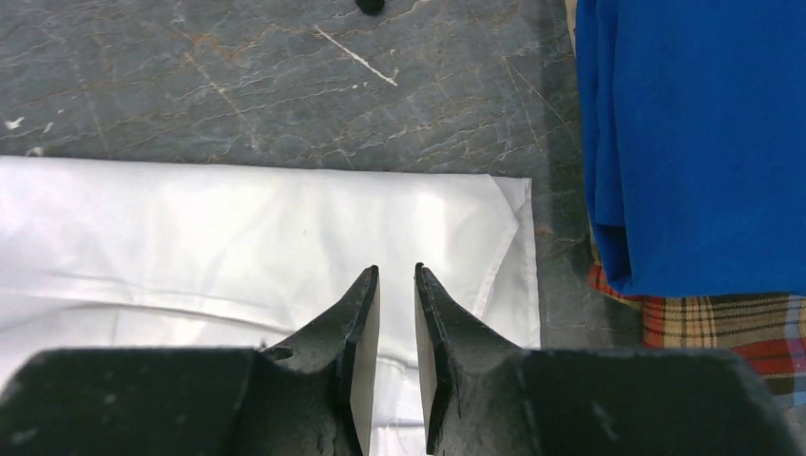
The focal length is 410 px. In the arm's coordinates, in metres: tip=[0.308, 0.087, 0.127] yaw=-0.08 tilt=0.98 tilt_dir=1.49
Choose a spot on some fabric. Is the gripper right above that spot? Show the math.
Fabric: at (692, 64)
Spot straight below the gripper: (397, 271)
Error right in the picture ≈ 0.135 m
Error up in the picture ≈ 0.095 m
Picture right, in the arm's axes = (cos(yaw), sin(yaw)) = (cos(-0.08), sin(-0.08)) = (0.997, -0.080)
Picture up, in the arm's axes = (-sin(yaw), cos(yaw)) = (0.080, 0.997)
Move = error right × picture right + error up × picture up = 0.135 × (0.997, -0.080) + 0.095 × (0.080, 0.997) = (0.142, 0.084) m
Target = tip + move = (0.308, 0.087) + (0.142, 0.084) = (0.450, 0.171) m
Distance to move = √(0.142² + 0.084²) = 0.165 m
Lined up (within 0.02 m)? 0.165 ≥ 0.02, so no
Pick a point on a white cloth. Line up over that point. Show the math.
White cloth: at (161, 254)
Spot straight below the gripper: (397, 271)
Error right in the picture ≈ -0.148 m
Error up in the picture ≈ 0.010 m
Picture right, in the arm's axes = (cos(yaw), sin(yaw)) = (cos(-0.08), sin(-0.08)) = (0.997, -0.080)
Picture up, in the arm's axes = (-sin(yaw), cos(yaw)) = (0.080, 0.997)
Move = error right × picture right + error up × picture up = -0.148 × (0.997, -0.080) + 0.010 × (0.080, 0.997) = (-0.147, 0.022) m
Target = tip + move = (0.308, 0.087) + (-0.147, 0.022) = (0.161, 0.109) m
Distance to move = √((-0.147)² + 0.022²) = 0.149 m
Lined up before the move (within 0.02 m)? 0.149 ≥ 0.02, so no
